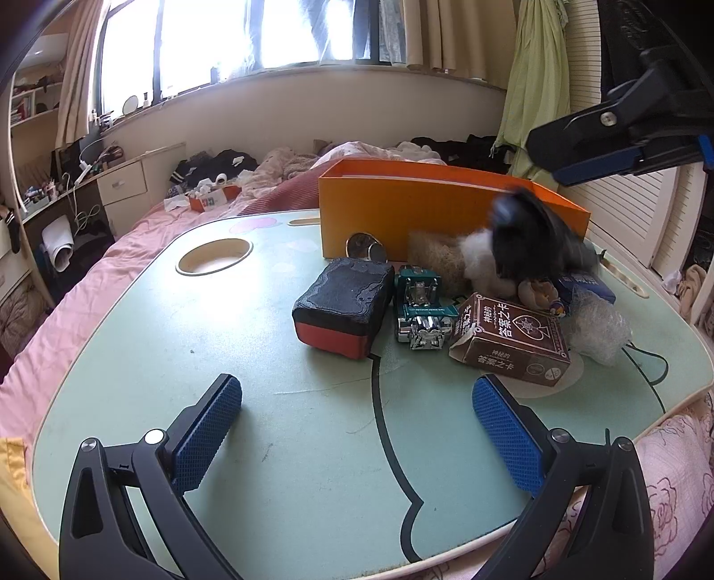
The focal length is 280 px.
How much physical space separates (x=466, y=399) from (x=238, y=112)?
1.593 meters

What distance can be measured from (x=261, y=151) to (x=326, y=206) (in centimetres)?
136.6

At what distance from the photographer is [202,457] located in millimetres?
67

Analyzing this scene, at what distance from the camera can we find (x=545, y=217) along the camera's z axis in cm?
10.1

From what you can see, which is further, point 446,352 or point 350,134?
point 350,134

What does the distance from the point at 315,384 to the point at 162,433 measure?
7.2cm

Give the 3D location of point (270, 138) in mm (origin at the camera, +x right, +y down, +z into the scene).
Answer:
(-447, -840, 1215)

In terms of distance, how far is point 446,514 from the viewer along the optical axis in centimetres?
6.9

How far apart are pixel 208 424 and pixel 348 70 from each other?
59.65 inches

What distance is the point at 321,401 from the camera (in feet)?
0.368

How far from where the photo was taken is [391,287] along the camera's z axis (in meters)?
0.152

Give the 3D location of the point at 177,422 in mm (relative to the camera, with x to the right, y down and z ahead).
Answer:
(-58, 41, 68)

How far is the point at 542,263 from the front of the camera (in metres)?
0.107

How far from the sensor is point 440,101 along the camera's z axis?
1.106 metres

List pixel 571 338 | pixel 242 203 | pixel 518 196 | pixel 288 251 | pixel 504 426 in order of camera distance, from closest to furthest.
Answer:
pixel 504 426 → pixel 518 196 → pixel 571 338 → pixel 288 251 → pixel 242 203

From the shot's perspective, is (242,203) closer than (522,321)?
No

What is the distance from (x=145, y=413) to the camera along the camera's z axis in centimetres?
9.6

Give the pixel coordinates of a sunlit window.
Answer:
(268, 31)
